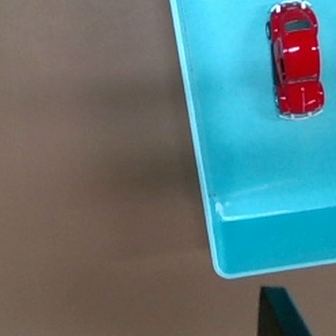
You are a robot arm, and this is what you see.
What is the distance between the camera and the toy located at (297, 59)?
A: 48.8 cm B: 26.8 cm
A
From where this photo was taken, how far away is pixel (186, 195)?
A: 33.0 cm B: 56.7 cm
B
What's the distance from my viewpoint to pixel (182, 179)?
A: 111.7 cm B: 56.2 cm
B
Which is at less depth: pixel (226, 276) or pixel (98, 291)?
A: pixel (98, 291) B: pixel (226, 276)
B
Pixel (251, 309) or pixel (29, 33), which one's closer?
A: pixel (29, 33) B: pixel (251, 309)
A
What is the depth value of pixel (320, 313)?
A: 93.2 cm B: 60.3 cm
B
